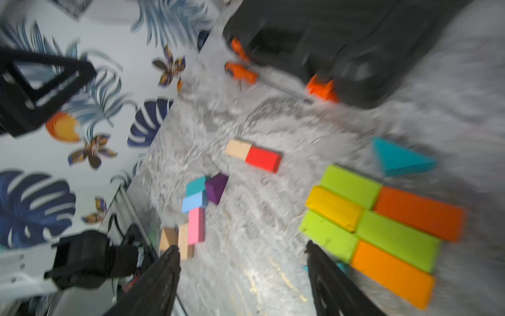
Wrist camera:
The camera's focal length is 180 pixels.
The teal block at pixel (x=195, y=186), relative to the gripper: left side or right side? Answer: Left.
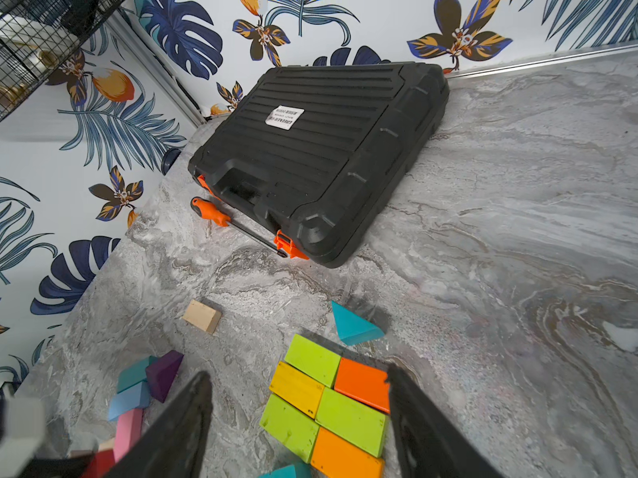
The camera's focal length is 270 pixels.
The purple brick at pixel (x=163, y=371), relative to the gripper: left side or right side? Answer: Left.
